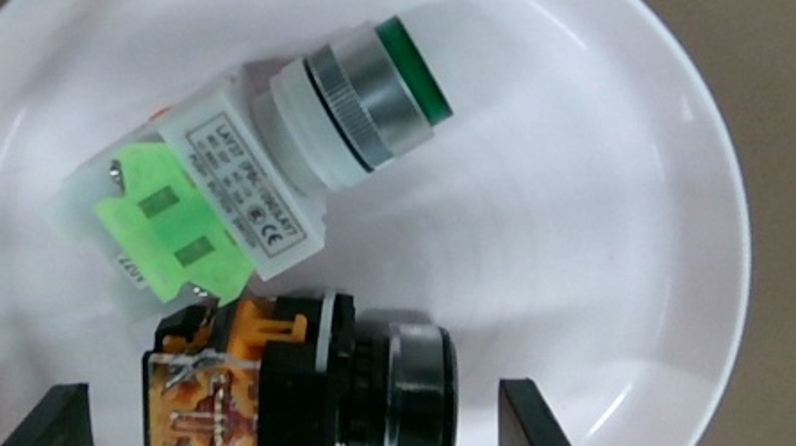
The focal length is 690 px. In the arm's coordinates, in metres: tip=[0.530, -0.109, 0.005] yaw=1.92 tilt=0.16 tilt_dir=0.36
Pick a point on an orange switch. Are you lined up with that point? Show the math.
Orange switch: at (297, 389)
Where the gripper would land: (293, 393)
Offset right in the picture ≈ 0.002 m
Offset up in the picture ≈ 0.014 m
Picture right, in the arm's axes = (cos(yaw), sin(yaw)) = (cos(1.92), sin(1.92)) = (-0.342, 0.940)
Picture up, in the arm's axes = (-sin(yaw), cos(yaw)) = (-0.940, -0.342)
Move = offset right × picture right + offset up × picture up = 0.002 × (-0.342, 0.940) + 0.014 × (-0.940, -0.342) = (-0.014, -0.003) m
Goal = tip + move = (0.530, -0.109) + (-0.014, -0.003) = (0.516, -0.112) m
Length of the move = √((-0.014)² + (-0.003)²) = 0.014 m
Lined up (within 0.02 m)? 0.014 < 0.02, so yes
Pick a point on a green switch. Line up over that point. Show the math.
Green switch: at (256, 172)
Where the gripper would land: (293, 393)
Offset right in the picture ≈ -0.005 m
Offset up in the picture ≈ 0.062 m
Picture right, in the arm's axes = (cos(yaw), sin(yaw)) = (cos(1.92), sin(1.92)) = (-0.342, 0.940)
Picture up, in the arm's axes = (-sin(yaw), cos(yaw)) = (-0.940, -0.342)
Move = offset right × picture right + offset up × picture up = -0.005 × (-0.342, 0.940) + 0.062 × (-0.940, -0.342) = (-0.057, -0.026) m
Goal = tip + move = (0.530, -0.109) + (-0.057, -0.026) = (0.473, -0.135) m
Length of the move = √((-0.057)² + (-0.026)²) = 0.063 m
Lined up before the move (within 0.02 m)? 0.063 ≥ 0.02, so no
